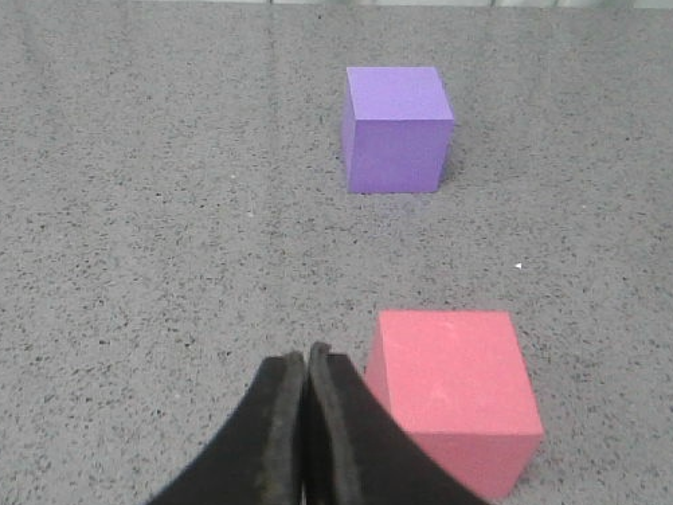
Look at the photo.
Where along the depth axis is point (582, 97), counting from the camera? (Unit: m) Point (582, 97) sits about 0.540 m away.
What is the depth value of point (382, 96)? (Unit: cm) Point (382, 96) sits about 41.7 cm away.
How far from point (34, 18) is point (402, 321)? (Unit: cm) They're about 47.7 cm apart.
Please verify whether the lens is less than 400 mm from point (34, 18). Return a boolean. false
